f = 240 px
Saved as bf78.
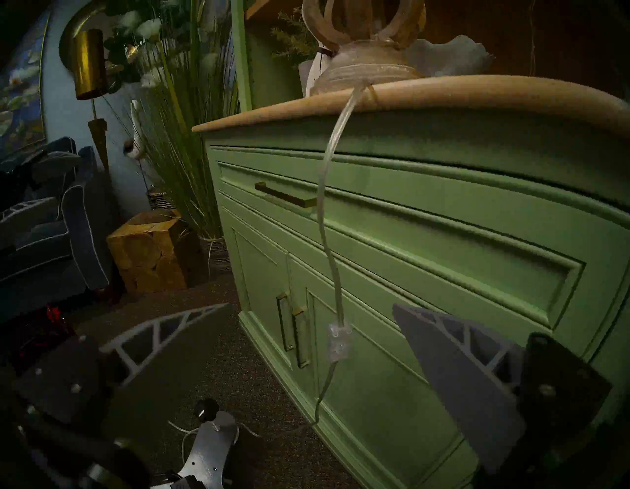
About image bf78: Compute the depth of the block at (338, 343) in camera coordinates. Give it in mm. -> I'd say 254 mm.
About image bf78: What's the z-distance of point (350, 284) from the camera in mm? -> About 313 mm.
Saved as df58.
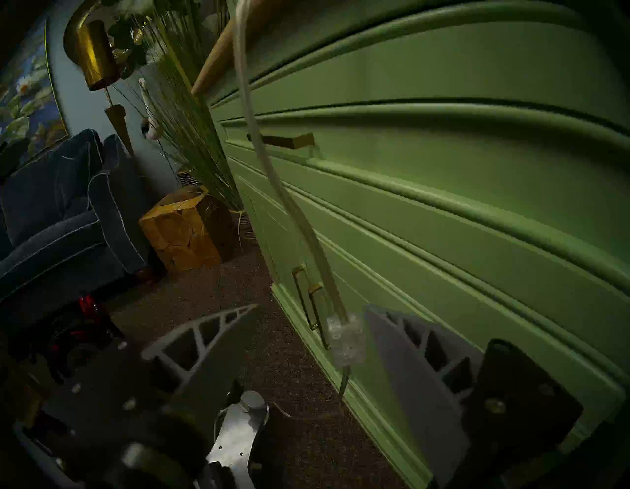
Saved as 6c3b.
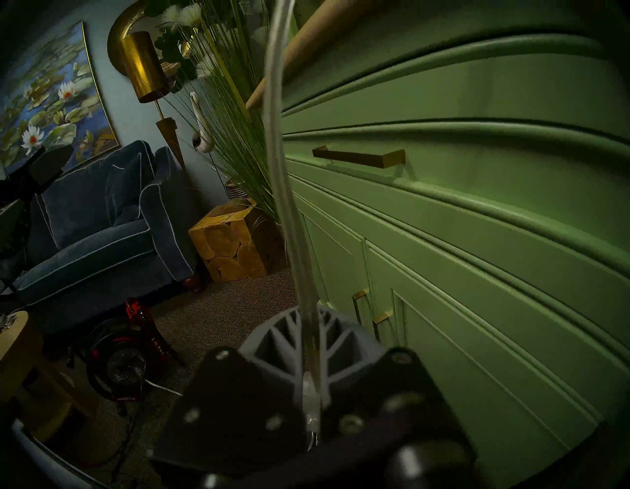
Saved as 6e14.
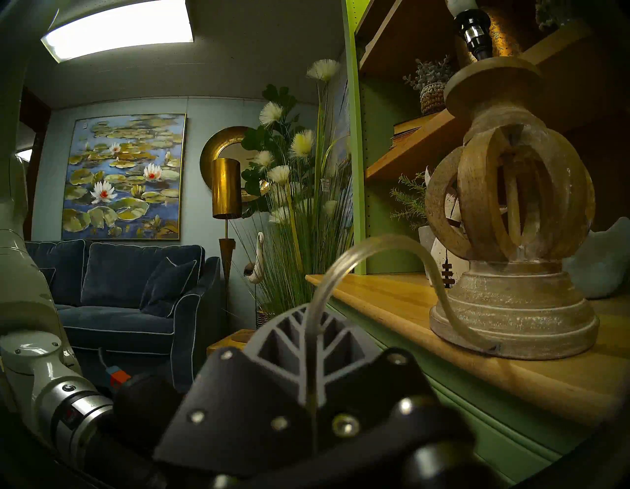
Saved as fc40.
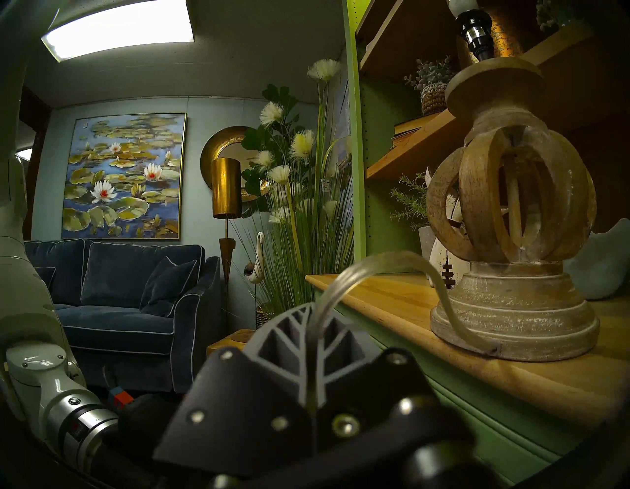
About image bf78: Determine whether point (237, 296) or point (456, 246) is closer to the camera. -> Should be point (456, 246).
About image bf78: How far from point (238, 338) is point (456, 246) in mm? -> That's roughly 934 mm.
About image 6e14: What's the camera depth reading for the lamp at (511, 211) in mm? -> The depth is 172 mm.
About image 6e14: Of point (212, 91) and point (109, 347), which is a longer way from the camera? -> That's point (212, 91).
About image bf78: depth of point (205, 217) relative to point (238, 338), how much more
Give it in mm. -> Point (205, 217) is 302 mm farther back.
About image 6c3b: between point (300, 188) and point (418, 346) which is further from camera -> Probably point (300, 188).
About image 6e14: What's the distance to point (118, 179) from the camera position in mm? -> 1928 mm, roughly.
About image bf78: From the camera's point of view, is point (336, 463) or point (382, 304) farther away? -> The more distant is point (336, 463).
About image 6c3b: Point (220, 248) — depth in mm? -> About 1276 mm from the camera.
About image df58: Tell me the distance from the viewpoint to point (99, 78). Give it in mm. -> The camera is 1041 mm from point (99, 78).
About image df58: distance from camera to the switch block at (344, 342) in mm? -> Depth: 162 mm.
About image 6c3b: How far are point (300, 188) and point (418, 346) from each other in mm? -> About 382 mm, straight-line.
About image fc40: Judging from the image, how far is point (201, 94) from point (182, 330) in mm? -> 2219 mm or so.
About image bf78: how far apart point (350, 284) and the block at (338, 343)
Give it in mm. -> Approximately 83 mm.
